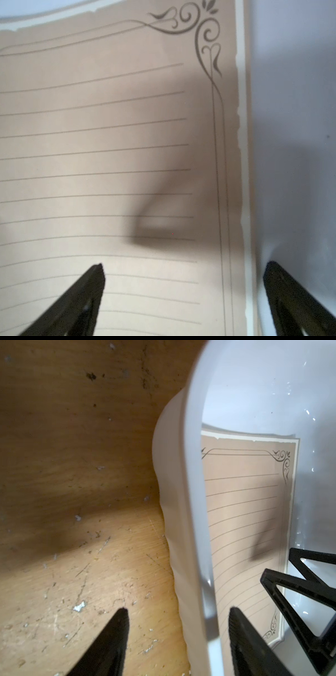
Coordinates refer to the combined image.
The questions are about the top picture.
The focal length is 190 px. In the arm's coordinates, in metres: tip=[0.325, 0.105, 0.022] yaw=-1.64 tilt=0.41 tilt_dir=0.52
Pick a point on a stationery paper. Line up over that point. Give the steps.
Stationery paper: at (82, 163)
Going straight down, the gripper lands at: (184, 261)
Gap right in the picture ≈ -0.061 m
Gap up in the picture ≈ 0.050 m
Picture right, in the arm's axes = (cos(yaw), sin(yaw)) = (cos(-1.64), sin(-1.64)) = (-0.069, -0.998)
Picture up, in the arm's axes = (-sin(yaw), cos(yaw)) = (0.998, -0.069)
Move = gap right × picture right + gap up × picture up = -0.061 × (-0.069, -0.998) + 0.050 × (0.998, -0.069) = (0.054, 0.057) m
Target = tip + move = (0.325, 0.105) + (0.054, 0.057) = (0.379, 0.162) m
Length of the move = √(0.054² + 0.057²) = 0.079 m
Lined up to begin with (within 0.02 m)? 0.079 ≥ 0.02, so no
